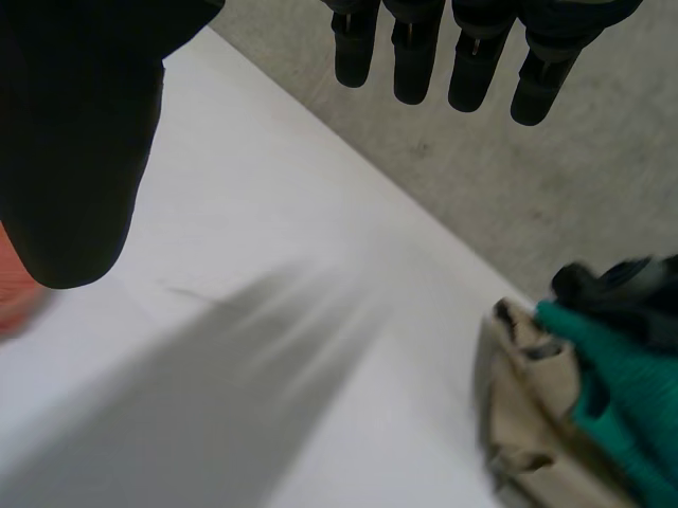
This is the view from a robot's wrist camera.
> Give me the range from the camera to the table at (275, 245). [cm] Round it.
34 centimetres, roughly.
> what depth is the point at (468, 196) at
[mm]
Somewhere near 667 millimetres.
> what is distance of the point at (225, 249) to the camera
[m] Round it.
Approximately 0.30 metres.
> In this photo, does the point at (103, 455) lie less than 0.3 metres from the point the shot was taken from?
Yes.
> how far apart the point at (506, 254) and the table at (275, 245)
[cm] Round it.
Around 46 centimetres, point to point.
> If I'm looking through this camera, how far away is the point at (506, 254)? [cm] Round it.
The depth is 67 centimetres.
